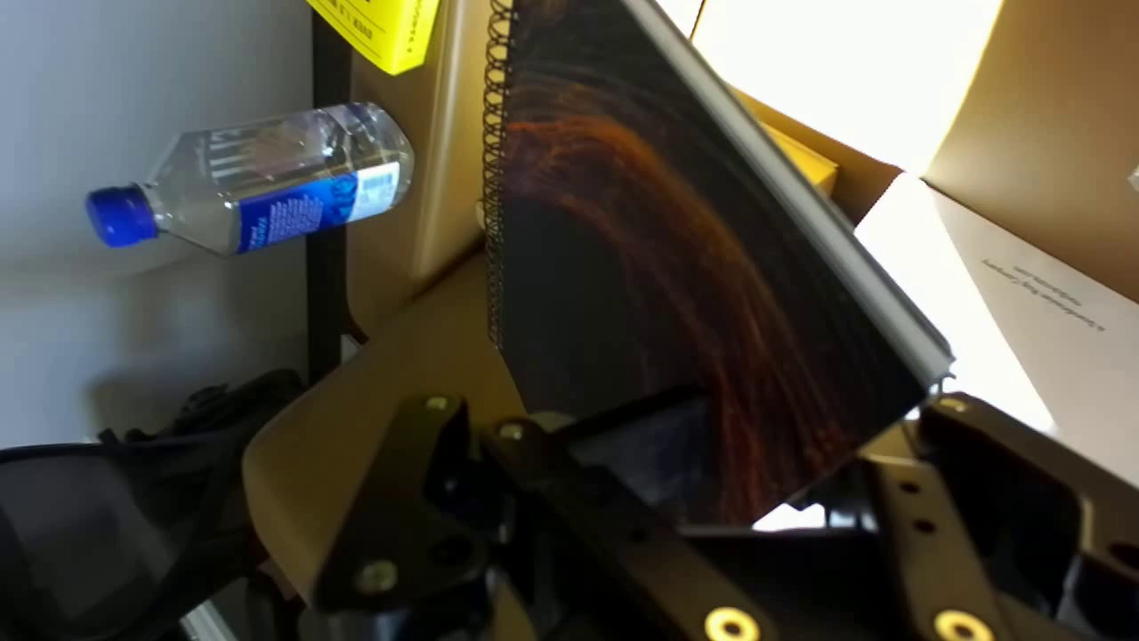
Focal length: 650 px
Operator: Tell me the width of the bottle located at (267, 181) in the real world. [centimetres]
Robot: 7.3
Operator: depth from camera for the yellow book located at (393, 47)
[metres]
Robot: 0.368
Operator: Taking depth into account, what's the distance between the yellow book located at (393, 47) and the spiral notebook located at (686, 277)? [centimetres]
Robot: 30.6
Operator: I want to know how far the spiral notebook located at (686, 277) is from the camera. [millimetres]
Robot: 129
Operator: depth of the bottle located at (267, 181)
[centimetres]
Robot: 37.6
